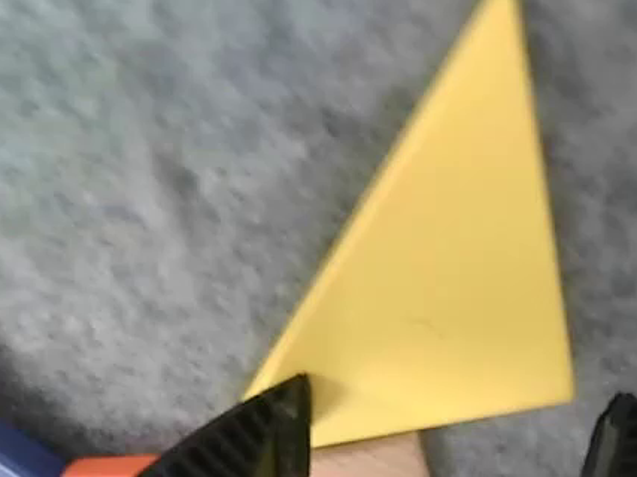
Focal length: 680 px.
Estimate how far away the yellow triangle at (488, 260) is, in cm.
11.2
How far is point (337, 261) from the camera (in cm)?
11.3
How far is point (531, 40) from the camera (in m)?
0.103
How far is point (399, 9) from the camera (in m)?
0.102
